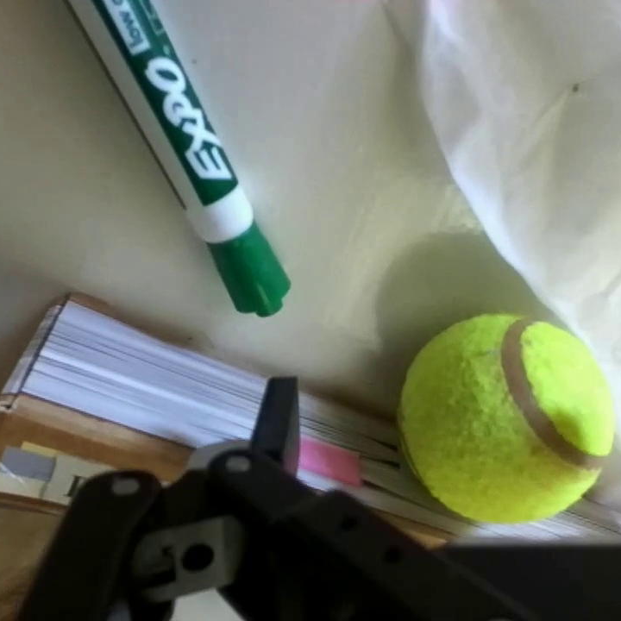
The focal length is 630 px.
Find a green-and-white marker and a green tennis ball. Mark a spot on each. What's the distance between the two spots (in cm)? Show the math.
Green-and-white marker: pixel (184, 129), depth ≈ 15.5 cm
Green tennis ball: pixel (499, 417), depth ≈ 16.8 cm
Difference across the image ≈ 10.8 cm
Depth difference = 16.8 - 15.5 = 1.3 cm
Distance = sqrt(difference across the image^2 + depth difference^2) = sqrt(10.8^2 + 1.3^2) = 10.9 cm
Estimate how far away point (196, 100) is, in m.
0.157
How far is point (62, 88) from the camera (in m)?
0.163
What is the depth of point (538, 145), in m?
0.178
